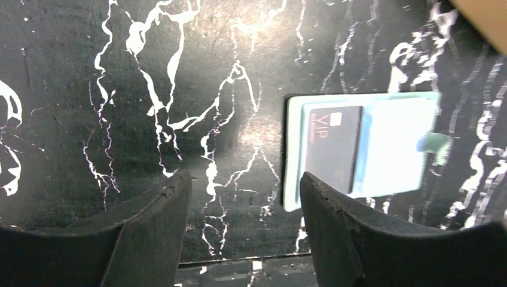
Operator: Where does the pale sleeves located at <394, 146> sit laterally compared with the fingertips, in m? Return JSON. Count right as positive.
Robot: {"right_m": 0.143}
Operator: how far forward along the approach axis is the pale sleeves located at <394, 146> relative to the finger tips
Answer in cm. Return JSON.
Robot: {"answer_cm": 7.6}
